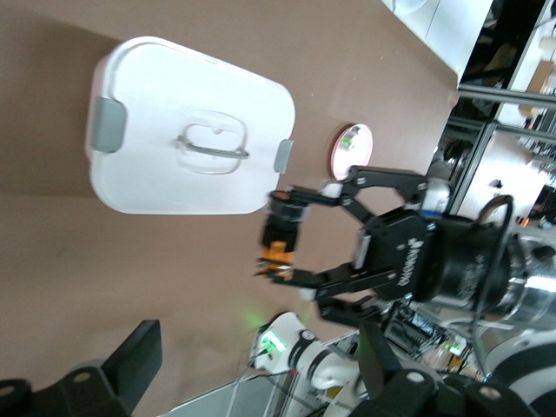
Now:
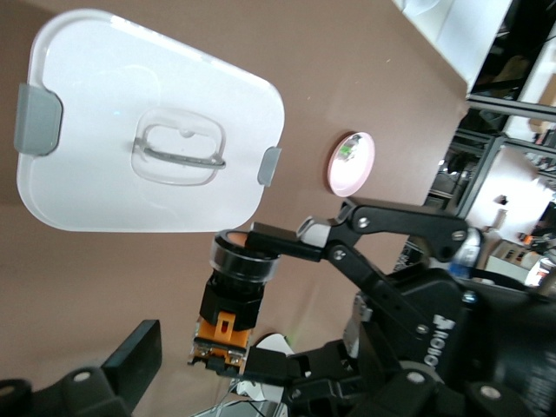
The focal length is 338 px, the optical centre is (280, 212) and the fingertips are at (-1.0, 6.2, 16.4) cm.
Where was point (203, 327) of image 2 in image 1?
[264, 251]
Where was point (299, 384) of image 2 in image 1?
[325, 286]
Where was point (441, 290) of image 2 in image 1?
[412, 223]
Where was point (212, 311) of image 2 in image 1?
[269, 241]
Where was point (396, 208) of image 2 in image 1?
[382, 171]
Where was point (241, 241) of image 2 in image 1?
[286, 199]
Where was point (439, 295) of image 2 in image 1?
[411, 226]
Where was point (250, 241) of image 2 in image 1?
[292, 198]
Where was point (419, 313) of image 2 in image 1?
[398, 237]
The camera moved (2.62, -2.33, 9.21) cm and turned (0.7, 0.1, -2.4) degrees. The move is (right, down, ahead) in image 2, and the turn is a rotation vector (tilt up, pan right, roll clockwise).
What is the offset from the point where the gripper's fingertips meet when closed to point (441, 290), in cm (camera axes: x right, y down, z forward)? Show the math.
Same point in image 1: (412, 223)
Lens distortion: small
Corrected for the turn = (412, 223) rotated by (-0.7, -0.1, 2.4) degrees = (411, 233)
Parallax in y = 233 - 290 = -57 px
Pixels from centre = 233 - 212 = 21 px
Depth = (focal length * move down - pixels from centre * move ahead) / parallax = (338 * (-2.33) - 21 * 9.21) / (-57) = (-787.54 - 193.41) / (-57) = -980.95 / (-57) = 17.2 cm
Right of the camera = (x - centre x) * depth / focal length = (441 - 280) * 17.2 / 338 = 8.2 cm
Down from the camera = (y - centre y) * depth / focal length = (290 - 212) * 17.2 / 338 = 4.0 cm
From the fingertips = (right, down, depth) - fingertips = (8.2, 4.0, 17.2) - (-1.0, 6.2, 16.4) = (9.2, -2.2, 0.8) cm
Would closing now pinch that exact spot? no
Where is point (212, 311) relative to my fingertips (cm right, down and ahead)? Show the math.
Same point in image 1: (269, 241)
Lens distortion: small
Corrected for the turn = (269, 241) rotated by (-0.7, -0.1, 2.4) degrees = (267, 245)
Parallax in y = 245 - 311 = -66 px
Pixels from centre = 245 - 212 = 33 px
Depth = (focal length * move down - pixels from centre * move ahead) / parallax = (338 * (-2.33) - 33 * 9.21) / (-66) = (-787.54 - 303.93) / (-66) = -1091.47 / (-66) = 16.5 cm
Right of the camera = (x - centre x) * depth / focal length = (212 - 280) * 16.5 / 338 = -3.3 cm
Down from the camera = (y - centre y) * depth / focal length = (311 - 212) * 16.5 / 338 = 4.8 cm
From the fingertips = (right, down, depth) - fingertips = (-3.3, 4.8, 16.5) - (-1.0, 6.2, 16.4) = (-2.3, -1.4, 0.1) cm
Would closing now pinch that exact spot? maybe
